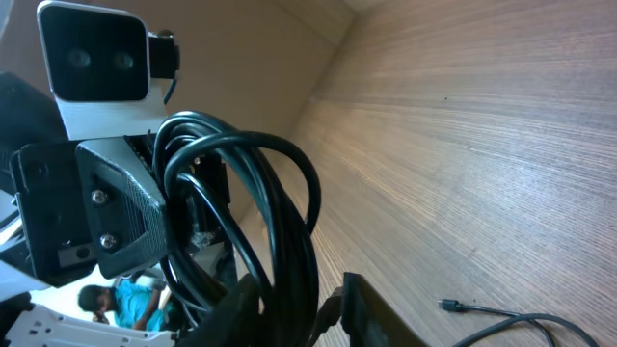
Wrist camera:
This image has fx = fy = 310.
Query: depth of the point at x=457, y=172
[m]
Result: about 0.360 metres
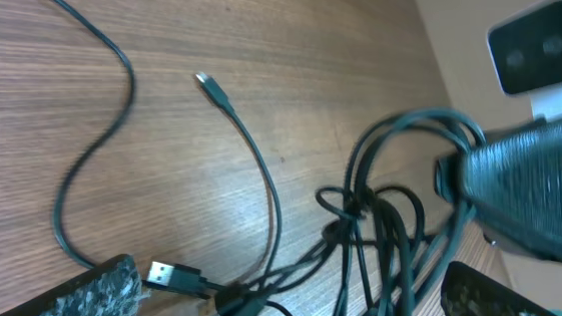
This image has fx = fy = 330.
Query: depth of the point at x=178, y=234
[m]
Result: about 0.219 metres
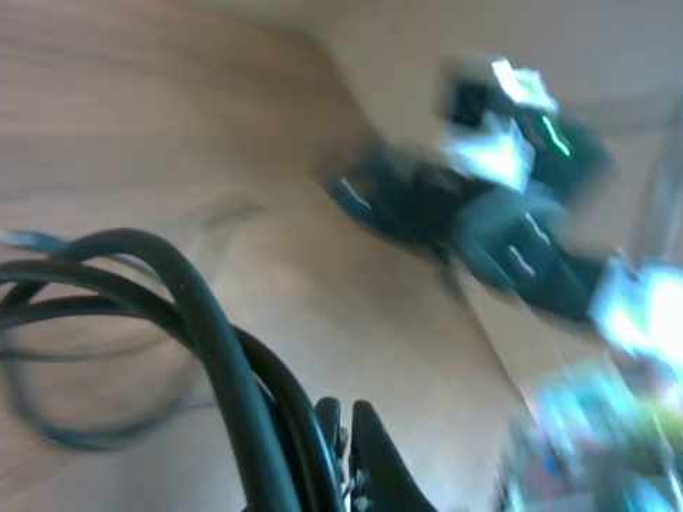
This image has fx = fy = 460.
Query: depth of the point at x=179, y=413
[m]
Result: about 0.343 metres
